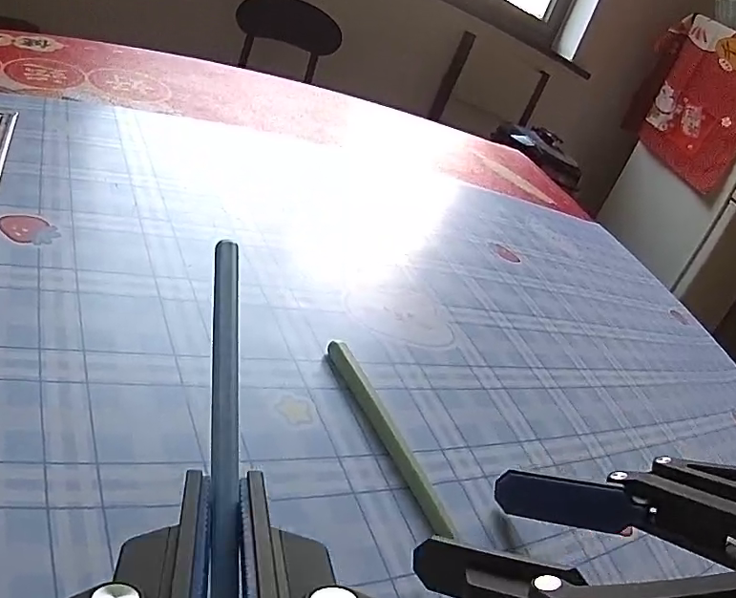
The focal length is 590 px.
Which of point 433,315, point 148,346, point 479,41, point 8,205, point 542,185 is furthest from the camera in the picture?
point 479,41

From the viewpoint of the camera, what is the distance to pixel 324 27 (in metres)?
1.239

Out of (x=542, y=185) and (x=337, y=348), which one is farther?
(x=542, y=185)

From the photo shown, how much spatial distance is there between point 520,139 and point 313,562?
4.899ft

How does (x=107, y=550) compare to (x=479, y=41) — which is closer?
(x=107, y=550)

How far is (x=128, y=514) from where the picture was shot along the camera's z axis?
14.8cm

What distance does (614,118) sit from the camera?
1.950 m

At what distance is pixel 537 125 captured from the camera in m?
1.837

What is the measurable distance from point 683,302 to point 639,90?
0.750 m

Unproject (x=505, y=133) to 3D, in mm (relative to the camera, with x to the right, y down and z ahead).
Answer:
(383, -437, 1512)

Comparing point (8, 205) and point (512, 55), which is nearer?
point (8, 205)

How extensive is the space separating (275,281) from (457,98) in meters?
1.515

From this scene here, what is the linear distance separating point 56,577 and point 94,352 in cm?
8.9

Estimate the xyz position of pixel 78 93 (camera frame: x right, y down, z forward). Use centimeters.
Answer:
(-21.0, -16.1, 38.8)

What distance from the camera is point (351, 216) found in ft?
1.274

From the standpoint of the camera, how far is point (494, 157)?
75.5 centimetres

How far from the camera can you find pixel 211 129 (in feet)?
1.369

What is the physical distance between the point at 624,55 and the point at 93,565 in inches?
84.45

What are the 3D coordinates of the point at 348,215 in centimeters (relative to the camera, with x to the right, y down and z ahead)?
(-1.2, -5.5, 38.7)

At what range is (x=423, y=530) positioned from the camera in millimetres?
196

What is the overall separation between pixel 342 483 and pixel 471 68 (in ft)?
5.302

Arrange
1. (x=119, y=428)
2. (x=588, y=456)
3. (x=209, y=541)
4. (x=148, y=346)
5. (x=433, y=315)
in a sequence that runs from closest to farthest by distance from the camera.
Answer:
(x=209, y=541) < (x=119, y=428) < (x=148, y=346) < (x=588, y=456) < (x=433, y=315)

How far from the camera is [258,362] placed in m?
0.228
